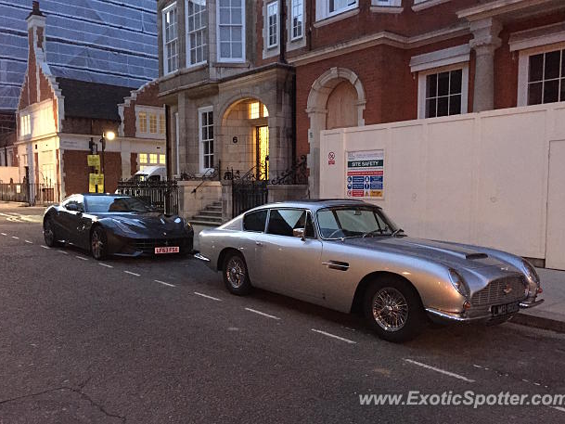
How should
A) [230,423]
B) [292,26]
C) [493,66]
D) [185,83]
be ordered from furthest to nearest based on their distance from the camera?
[185,83] > [292,26] > [493,66] > [230,423]

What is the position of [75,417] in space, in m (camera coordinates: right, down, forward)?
(-1.44, 1.43, 3.25)

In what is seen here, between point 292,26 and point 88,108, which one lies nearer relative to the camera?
point 292,26

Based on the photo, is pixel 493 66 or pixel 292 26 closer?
pixel 493 66

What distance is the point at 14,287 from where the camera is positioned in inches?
287

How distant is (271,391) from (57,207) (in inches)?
392

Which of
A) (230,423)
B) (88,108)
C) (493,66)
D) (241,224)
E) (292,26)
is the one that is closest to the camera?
(230,423)

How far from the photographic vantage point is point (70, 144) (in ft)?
108

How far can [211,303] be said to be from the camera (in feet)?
21.0

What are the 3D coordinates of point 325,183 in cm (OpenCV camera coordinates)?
(102, -69, 1116)

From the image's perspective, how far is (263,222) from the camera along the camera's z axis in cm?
662

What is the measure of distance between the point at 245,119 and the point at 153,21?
129ft

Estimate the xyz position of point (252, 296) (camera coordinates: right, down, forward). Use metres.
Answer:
(-0.43, 1.23, 6.81)

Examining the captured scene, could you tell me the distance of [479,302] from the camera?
4.39 m

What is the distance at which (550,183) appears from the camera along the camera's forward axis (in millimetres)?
7794

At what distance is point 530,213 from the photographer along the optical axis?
26.3 ft

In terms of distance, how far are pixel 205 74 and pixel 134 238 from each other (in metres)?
10.9

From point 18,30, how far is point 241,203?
3928 centimetres

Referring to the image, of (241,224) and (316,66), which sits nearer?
(241,224)

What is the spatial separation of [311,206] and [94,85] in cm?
3519

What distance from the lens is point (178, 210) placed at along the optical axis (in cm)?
1736

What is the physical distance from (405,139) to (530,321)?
5.01 metres

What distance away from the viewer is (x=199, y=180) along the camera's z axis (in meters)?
17.7
